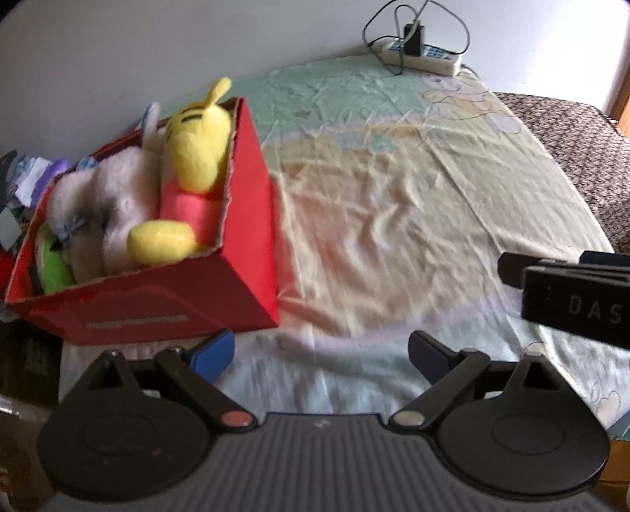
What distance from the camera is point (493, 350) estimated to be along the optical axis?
22.1 cm

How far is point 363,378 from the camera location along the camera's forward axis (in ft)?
0.749

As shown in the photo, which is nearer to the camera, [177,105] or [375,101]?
[375,101]

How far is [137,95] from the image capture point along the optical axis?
51.7 centimetres

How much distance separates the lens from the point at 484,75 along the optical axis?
0.605 meters

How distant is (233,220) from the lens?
181 millimetres

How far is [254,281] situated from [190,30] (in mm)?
606

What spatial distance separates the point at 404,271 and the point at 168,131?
0.801 feet

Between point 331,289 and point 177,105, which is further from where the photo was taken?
point 177,105

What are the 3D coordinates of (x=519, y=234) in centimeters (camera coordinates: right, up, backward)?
(21.7, 3.1, -27.2)

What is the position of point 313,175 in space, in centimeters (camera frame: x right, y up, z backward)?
(-1.4, 10.8, -35.5)

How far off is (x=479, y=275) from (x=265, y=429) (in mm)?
261

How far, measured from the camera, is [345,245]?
0.297 m

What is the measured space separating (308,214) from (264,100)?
0.308 metres

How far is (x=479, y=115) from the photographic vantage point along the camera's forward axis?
1.287ft

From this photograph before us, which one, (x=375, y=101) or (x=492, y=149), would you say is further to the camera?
(x=375, y=101)

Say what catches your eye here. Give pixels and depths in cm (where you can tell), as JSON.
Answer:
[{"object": "white plush", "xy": [113, 196], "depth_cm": 17.7}, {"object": "green plush", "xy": [53, 268]}, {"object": "red cardboard box", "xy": [244, 251], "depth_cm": 20.0}]

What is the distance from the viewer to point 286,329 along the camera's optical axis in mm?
258
